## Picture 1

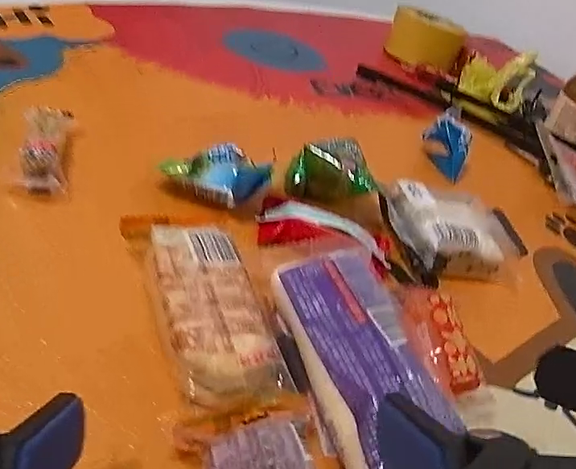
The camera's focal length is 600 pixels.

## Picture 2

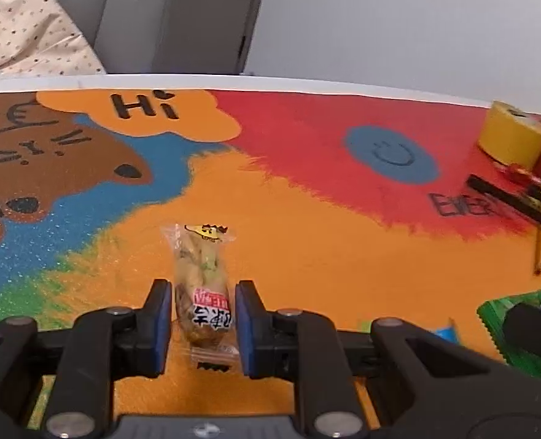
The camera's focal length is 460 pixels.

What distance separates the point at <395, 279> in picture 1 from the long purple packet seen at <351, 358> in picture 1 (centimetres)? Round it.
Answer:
10cm
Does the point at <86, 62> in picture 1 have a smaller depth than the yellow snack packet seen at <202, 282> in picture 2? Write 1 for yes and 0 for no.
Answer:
0
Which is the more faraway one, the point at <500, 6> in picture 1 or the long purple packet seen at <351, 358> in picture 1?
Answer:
the point at <500, 6> in picture 1
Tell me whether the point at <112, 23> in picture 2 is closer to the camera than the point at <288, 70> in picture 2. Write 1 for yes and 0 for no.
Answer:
1
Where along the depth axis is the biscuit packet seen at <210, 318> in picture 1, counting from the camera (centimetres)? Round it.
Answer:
22cm
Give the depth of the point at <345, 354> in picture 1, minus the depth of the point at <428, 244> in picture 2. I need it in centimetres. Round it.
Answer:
-10cm
